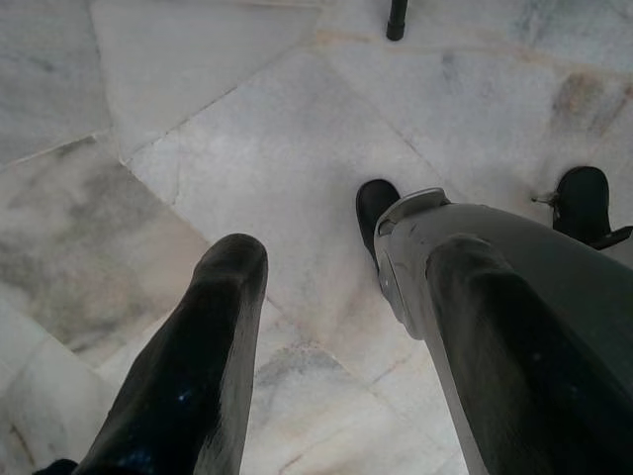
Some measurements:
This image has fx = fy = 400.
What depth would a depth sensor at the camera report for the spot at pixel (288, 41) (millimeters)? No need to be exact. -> Approximately 545 mm.
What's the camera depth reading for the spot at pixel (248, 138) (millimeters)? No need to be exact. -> Somewhere near 573 mm.
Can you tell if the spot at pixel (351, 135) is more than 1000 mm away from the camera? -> no
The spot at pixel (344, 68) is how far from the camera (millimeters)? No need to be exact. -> Somewhere near 552 mm.
